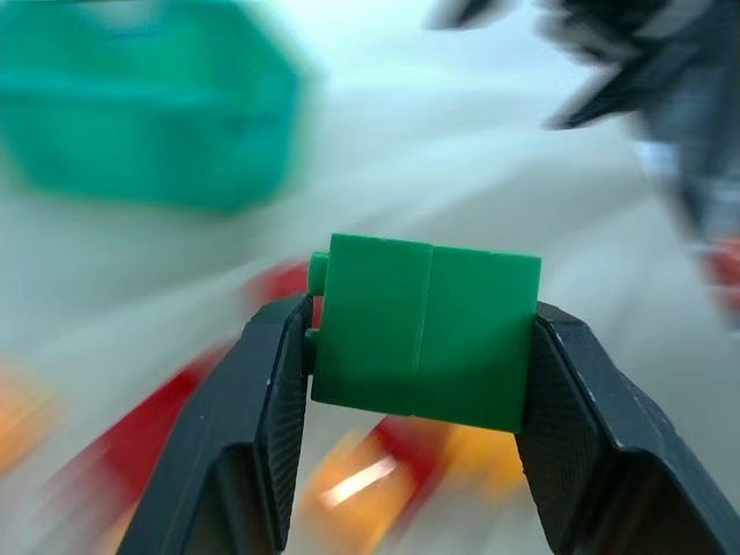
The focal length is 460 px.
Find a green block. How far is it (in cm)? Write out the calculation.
Location: (424, 332)
Endpoints: (323, 319), (528, 344)
Span in pixels = √((528 - 323)² + (344 - 319)²) = 207 px
Physical span ≈ 3.9 cm
Depth = focal length · physical span / span in pixels = 460 · 3.9 / 207 = 8.7 cm
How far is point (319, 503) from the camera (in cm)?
15.4
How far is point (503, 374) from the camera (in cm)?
8.3
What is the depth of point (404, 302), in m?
0.087
